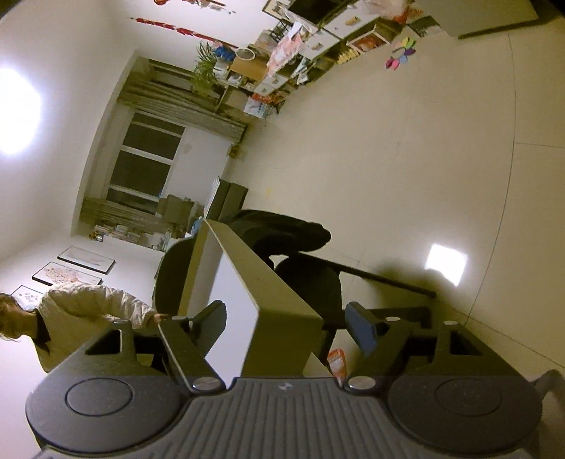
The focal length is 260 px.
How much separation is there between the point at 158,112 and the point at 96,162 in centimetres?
146.0

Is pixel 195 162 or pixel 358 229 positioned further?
pixel 195 162

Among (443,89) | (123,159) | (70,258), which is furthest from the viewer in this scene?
(123,159)

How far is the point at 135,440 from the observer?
0.03 m

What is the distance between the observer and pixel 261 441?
0.122ft

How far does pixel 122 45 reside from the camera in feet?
7.95

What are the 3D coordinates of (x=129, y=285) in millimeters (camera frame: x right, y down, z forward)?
(-1810, 519, 2742)

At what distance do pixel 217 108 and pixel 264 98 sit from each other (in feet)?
3.88

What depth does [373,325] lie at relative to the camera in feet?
0.32

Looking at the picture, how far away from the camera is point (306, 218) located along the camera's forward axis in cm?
188.5

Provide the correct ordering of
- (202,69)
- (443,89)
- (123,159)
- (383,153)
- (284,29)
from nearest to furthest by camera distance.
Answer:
1. (443,89)
2. (383,153)
3. (284,29)
4. (202,69)
5. (123,159)

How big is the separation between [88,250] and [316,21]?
381.7cm

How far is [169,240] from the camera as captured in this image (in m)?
3.97

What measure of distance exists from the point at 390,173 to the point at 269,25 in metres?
2.06

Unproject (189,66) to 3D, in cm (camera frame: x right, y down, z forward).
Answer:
(-141.8, -268.5, 322.0)

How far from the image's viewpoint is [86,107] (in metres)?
2.52

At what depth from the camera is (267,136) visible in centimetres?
318.8

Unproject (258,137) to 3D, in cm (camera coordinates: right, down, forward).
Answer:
(-34.1, -149.1, 356.7)

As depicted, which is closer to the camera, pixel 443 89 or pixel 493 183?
pixel 493 183

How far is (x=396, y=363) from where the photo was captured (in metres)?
0.07

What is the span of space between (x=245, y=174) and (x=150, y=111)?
93.09 inches

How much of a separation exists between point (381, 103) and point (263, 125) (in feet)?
8.02

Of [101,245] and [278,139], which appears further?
[101,245]
